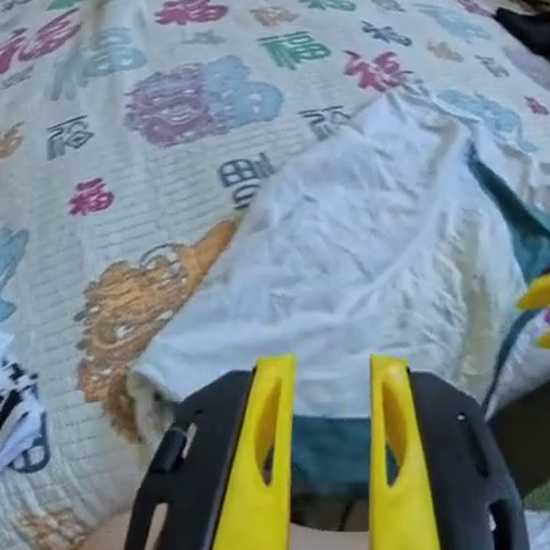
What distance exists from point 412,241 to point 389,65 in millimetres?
321

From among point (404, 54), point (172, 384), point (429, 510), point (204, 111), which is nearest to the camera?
point (429, 510)

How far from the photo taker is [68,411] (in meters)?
0.267

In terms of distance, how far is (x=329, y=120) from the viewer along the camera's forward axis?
437 millimetres

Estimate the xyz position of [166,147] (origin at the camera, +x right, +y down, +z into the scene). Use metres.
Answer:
(-0.119, -0.141, 0.407)

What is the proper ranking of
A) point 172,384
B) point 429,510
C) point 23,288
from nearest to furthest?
point 429,510, point 172,384, point 23,288

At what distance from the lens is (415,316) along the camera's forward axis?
12.63 inches

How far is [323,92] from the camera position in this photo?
1.521ft

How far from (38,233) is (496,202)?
0.493 m

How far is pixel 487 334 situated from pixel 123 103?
48.9 centimetres

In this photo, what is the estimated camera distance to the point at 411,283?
13.20 inches

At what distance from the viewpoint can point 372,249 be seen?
34.7 centimetres

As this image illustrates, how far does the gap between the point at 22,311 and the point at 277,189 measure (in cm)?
26.1

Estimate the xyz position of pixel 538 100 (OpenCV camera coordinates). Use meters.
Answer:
(0.439, -0.330, 0.535)

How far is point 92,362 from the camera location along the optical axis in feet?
0.944

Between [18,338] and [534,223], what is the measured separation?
1.773 ft

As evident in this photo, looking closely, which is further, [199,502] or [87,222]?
[87,222]

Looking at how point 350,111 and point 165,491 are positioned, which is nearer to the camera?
point 165,491

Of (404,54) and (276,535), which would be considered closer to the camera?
(276,535)

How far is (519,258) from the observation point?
0.356 meters

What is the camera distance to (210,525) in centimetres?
6.3

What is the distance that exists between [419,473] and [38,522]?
0.313 metres

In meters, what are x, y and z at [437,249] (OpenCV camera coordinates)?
(0.158, -0.029, 0.355)
